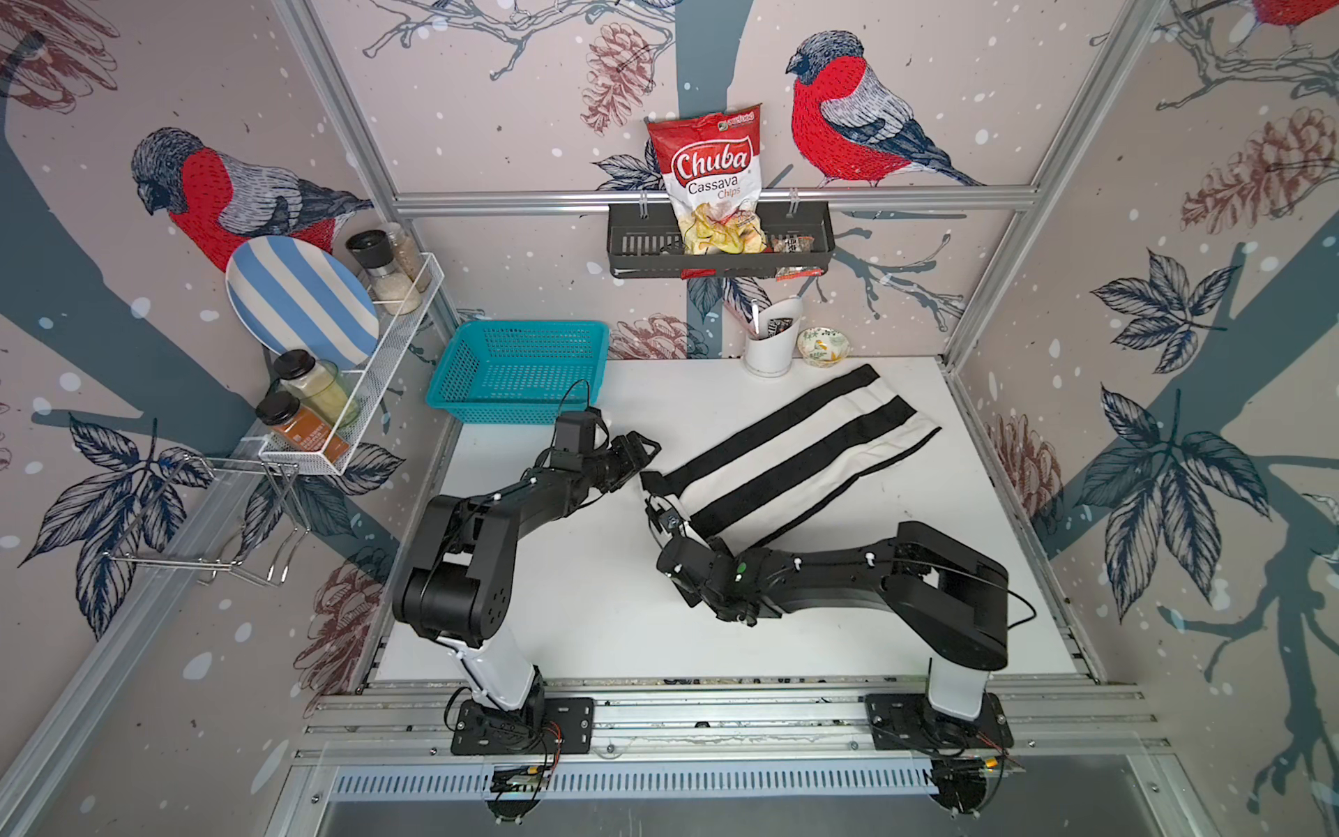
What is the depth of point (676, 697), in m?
0.78
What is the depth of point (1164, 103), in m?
0.71
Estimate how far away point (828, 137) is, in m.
0.90
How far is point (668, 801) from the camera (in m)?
0.70
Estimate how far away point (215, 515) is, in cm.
57.6
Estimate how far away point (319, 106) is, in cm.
79.5
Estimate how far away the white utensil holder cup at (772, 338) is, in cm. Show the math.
Opposite edges: (764, 378), (780, 299)
True span ≈ 18.3 cm
Span in the image = √((780 - 764)² + (378 - 299)²) = 81 px
Focal length ≈ 510 px
Distance from the camera = focal length × true span / span in the image = 510 × 18.3 / 81 = 115.2 cm
